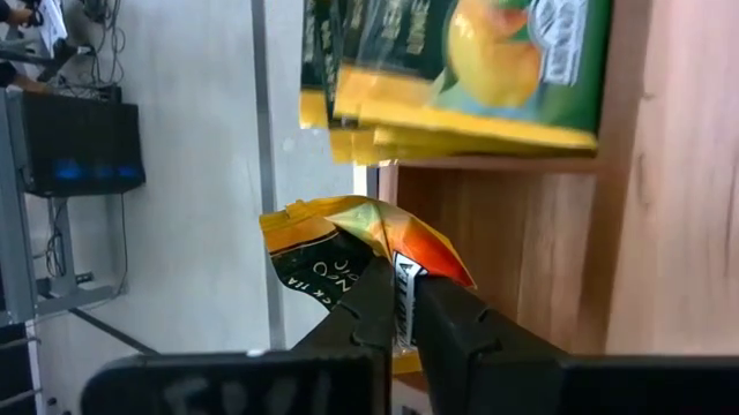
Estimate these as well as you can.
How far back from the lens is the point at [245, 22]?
~58 in

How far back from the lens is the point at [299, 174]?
~54 in

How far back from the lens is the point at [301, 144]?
~53 in

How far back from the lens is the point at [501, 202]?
~7 in

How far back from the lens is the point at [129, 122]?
~79 in

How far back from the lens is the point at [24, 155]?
~68 in

